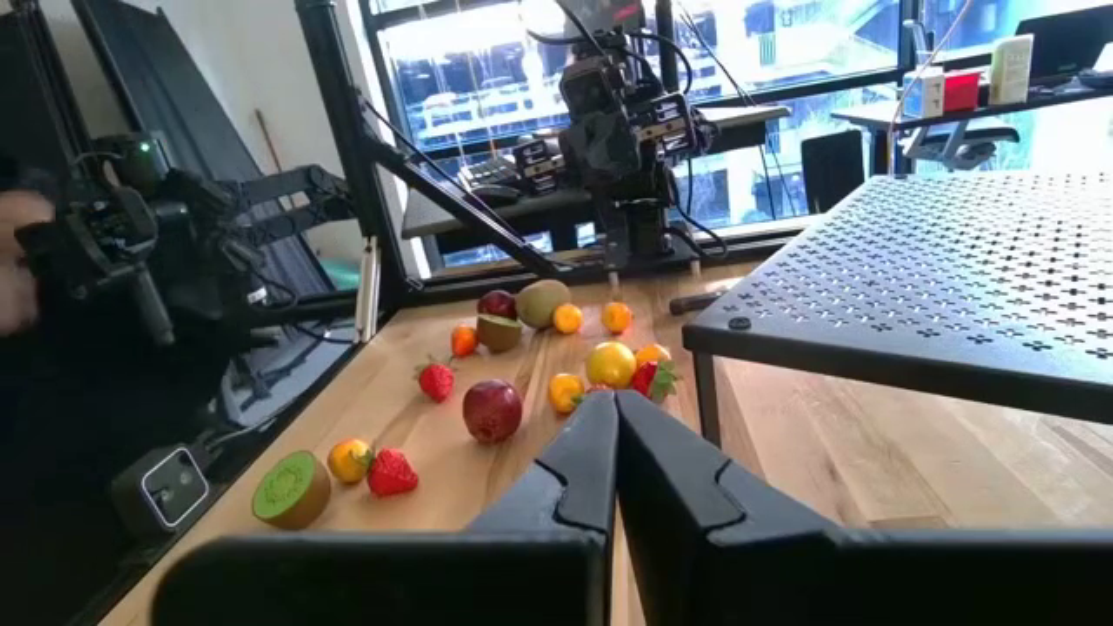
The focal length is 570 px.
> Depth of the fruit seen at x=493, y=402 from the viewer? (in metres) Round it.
Close to 0.43m.
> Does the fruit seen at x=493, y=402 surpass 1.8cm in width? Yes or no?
Yes.
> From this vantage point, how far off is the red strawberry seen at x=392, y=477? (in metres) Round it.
Somewhere near 0.39m.
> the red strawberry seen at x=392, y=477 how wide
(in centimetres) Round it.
3cm, roughly.
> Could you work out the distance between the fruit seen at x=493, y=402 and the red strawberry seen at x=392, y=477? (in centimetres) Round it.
They're about 9cm apart.
